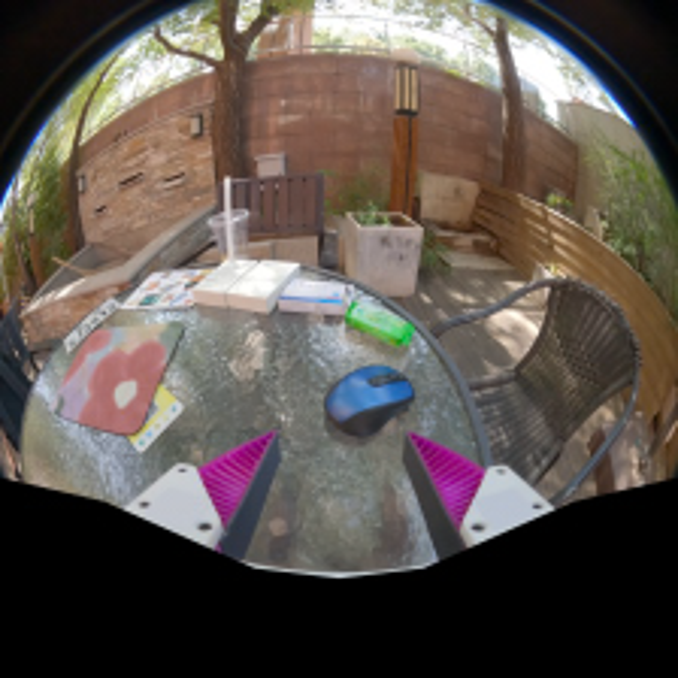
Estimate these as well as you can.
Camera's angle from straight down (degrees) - 49°
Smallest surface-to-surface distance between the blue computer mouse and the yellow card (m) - 0.159 metres
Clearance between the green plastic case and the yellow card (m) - 0.229 metres
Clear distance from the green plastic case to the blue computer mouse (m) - 0.068 metres
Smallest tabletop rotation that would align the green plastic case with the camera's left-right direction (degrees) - 31°
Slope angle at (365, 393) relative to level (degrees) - 9°
